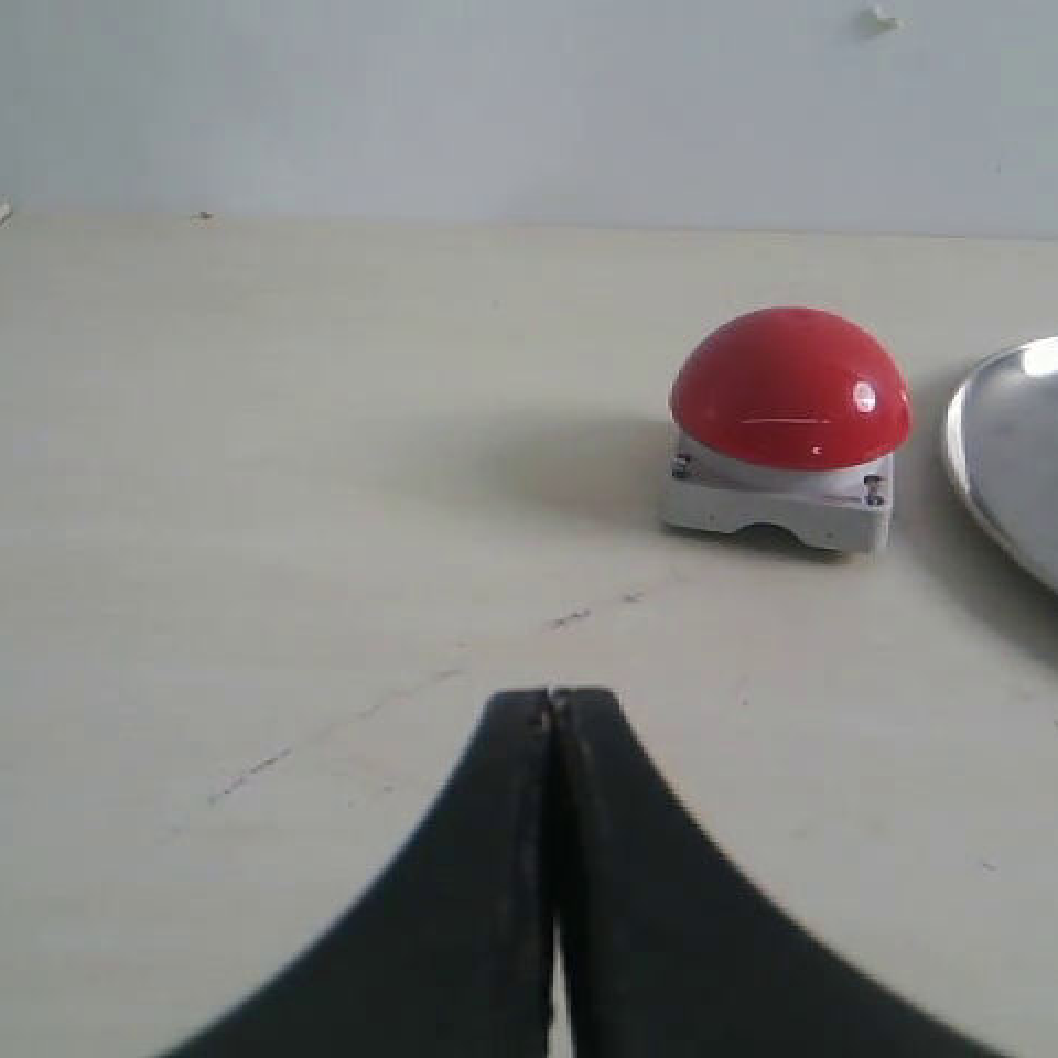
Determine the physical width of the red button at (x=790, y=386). I'd estimate 7.6 cm.
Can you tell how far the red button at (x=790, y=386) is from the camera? Looks like 34.8 cm.
